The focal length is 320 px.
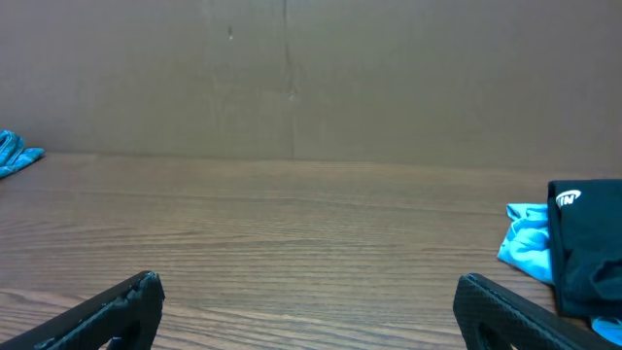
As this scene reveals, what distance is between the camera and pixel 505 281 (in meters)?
0.341

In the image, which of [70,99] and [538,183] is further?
[70,99]

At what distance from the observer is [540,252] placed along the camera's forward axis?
1.140 feet

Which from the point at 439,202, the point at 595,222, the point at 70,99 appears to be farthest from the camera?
the point at 70,99

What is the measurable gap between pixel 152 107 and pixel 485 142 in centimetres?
65.4

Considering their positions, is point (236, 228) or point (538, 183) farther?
point (538, 183)

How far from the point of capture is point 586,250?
291mm

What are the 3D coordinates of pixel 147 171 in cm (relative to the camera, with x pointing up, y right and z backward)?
(0.4, -31.7, -61.8)

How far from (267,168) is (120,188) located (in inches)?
10.42

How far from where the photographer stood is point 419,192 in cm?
51.6

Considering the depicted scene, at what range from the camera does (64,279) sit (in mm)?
358

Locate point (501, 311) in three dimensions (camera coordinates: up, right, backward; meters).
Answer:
(-0.033, 0.046, -0.074)

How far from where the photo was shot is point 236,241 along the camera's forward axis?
414 mm

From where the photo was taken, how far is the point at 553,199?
0.377 metres

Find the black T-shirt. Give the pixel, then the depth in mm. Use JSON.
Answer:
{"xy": [588, 242], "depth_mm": 296}

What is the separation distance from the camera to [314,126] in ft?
2.012

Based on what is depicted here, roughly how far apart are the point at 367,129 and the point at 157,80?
42.0 centimetres
